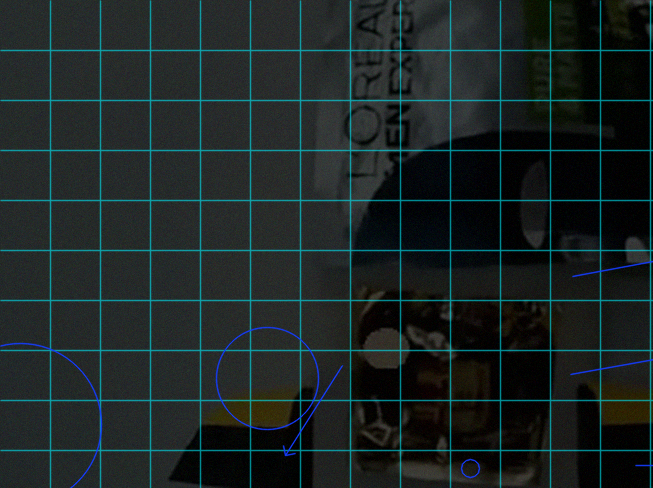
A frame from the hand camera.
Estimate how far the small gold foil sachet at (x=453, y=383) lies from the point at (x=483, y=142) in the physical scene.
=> 72 millimeters.
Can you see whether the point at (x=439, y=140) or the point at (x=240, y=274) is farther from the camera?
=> The point at (x=240, y=274).
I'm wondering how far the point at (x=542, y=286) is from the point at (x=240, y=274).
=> 94 millimeters.
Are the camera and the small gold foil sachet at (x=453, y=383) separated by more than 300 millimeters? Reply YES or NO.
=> NO.
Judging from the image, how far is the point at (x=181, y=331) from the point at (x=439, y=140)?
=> 110 millimeters.
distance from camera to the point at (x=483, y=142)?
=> 113 millimeters.
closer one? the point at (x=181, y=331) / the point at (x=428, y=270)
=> The point at (x=428, y=270).
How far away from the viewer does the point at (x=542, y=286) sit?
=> 112 millimeters.
